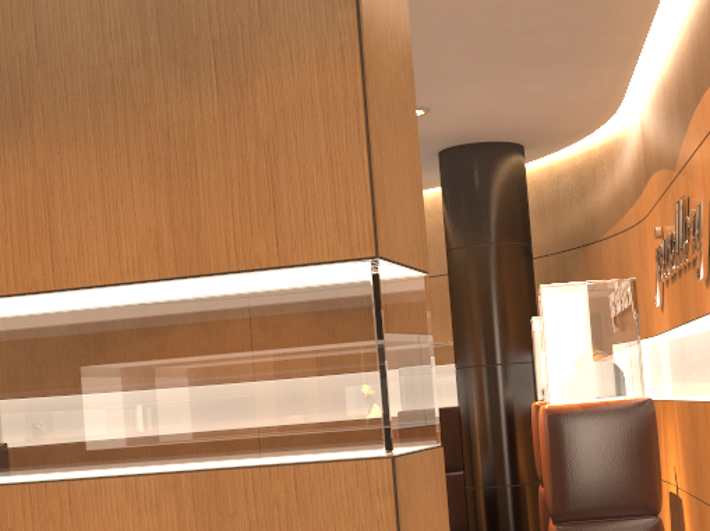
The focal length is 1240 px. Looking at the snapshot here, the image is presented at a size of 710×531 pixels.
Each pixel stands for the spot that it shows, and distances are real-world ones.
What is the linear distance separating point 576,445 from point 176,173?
278 cm

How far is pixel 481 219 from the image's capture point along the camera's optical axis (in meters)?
8.54

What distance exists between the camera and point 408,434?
2598mm

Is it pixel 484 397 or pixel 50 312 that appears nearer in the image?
pixel 50 312

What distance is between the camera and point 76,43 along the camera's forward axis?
9.09 feet

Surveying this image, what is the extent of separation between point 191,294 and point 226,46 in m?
0.52

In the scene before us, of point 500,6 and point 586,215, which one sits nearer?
point 500,6

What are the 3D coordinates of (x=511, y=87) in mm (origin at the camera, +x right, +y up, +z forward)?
(896, 1019, 7130)

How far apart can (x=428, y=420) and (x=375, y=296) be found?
40 centimetres

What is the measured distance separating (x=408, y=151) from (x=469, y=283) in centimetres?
577

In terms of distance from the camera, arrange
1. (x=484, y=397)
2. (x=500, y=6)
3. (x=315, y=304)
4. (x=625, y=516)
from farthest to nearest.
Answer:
(x=484, y=397), (x=500, y=6), (x=625, y=516), (x=315, y=304)

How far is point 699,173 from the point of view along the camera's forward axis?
5.50 meters

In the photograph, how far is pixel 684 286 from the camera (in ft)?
20.4

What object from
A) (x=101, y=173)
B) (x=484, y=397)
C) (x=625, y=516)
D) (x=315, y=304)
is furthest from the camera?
(x=484, y=397)

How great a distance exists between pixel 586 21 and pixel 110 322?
152 inches

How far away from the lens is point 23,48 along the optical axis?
281cm

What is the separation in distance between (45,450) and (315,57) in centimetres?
102

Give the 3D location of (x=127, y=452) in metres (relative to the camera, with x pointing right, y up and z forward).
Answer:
(-0.48, -0.40, 2.66)

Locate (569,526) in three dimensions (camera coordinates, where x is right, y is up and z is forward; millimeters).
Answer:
(877, -1068, 4956)

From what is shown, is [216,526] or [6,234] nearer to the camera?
[216,526]

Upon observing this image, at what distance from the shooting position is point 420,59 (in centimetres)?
646

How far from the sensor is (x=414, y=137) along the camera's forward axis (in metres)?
2.90

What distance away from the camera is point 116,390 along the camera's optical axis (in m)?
2.68
